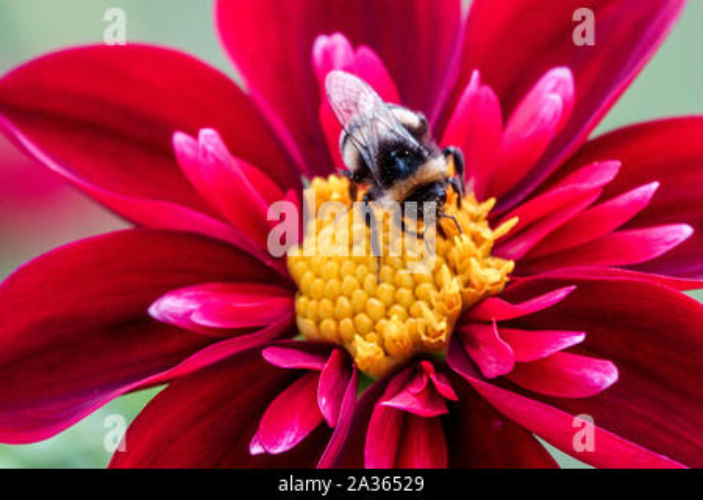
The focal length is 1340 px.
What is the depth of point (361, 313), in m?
0.12
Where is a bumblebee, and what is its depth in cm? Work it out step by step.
Pixel: (391, 150)
Endpoints: (325, 82), (460, 232)
Apparent size = sqrt((460 - 325)**2 + (232 - 82)**2) = 202 px
Actual size ~ 1.7 cm
Distance = focal length * actual size / apparent size = 1340 * 1.7 / 202 = 11.3 cm
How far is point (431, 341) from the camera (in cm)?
11.1
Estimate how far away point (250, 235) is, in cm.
11.9
